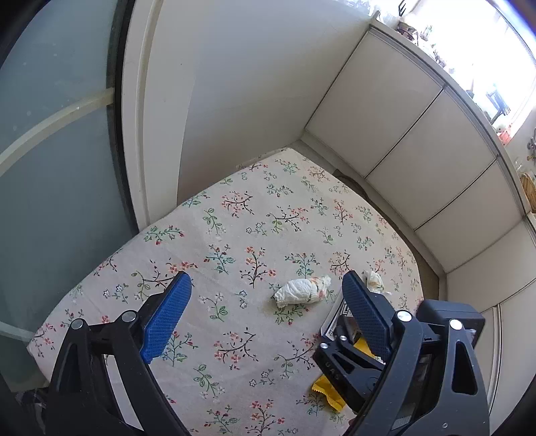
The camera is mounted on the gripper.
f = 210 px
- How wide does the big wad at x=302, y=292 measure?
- approx. 1.4 inches
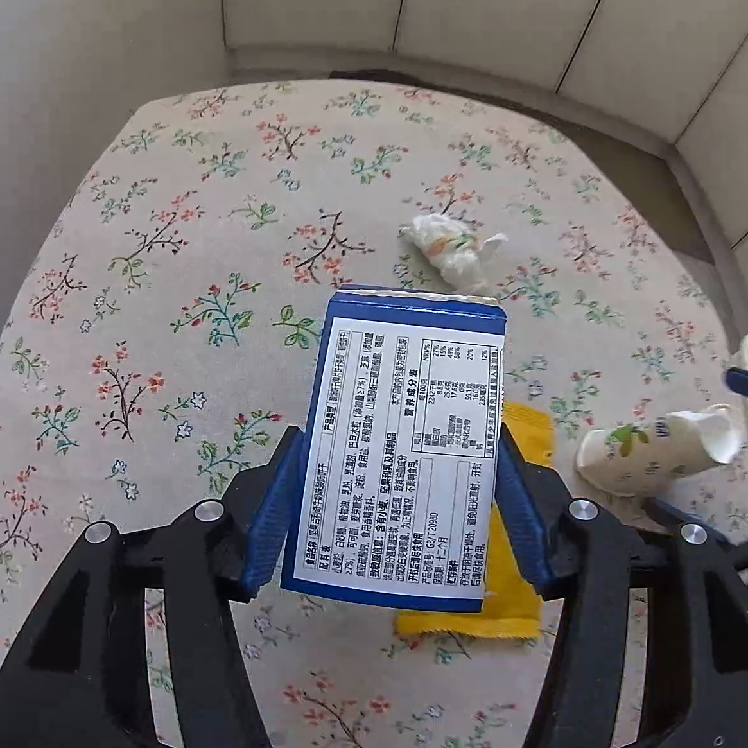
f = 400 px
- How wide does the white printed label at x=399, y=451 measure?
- approx. 2.0 inches
